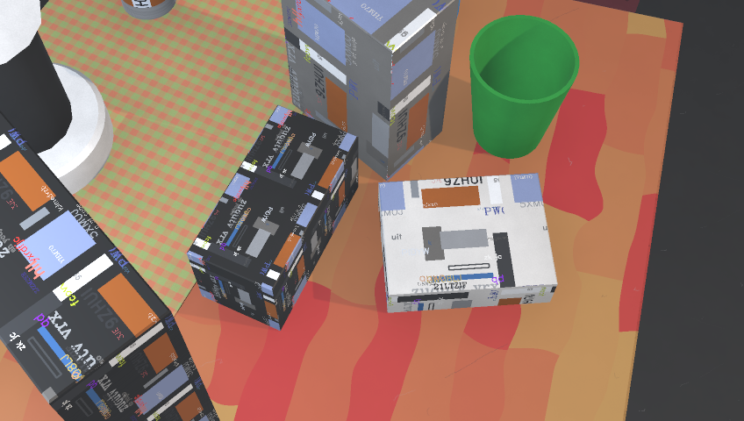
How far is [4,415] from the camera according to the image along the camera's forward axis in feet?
2.143

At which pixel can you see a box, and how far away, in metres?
(465, 243), 0.679 metres

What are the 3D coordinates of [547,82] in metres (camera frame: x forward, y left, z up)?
(0.733, -0.130, 0.095)

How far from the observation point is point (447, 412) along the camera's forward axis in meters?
0.656

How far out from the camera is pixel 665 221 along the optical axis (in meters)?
1.506

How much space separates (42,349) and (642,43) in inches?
23.18

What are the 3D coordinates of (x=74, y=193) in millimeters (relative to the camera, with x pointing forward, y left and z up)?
(726, 219, 13)

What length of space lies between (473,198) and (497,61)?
0.110 metres

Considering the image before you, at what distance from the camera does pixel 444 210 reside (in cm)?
69.1

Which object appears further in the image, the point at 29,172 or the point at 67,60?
the point at 67,60

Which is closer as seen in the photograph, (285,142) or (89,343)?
(89,343)

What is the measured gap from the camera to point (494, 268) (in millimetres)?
670

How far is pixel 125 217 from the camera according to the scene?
0.721m

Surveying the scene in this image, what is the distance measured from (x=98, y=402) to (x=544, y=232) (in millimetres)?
383

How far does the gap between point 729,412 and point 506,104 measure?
0.875 meters

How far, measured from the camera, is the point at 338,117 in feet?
2.374

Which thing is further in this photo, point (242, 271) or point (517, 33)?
point (517, 33)

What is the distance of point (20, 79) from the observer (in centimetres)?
63.9
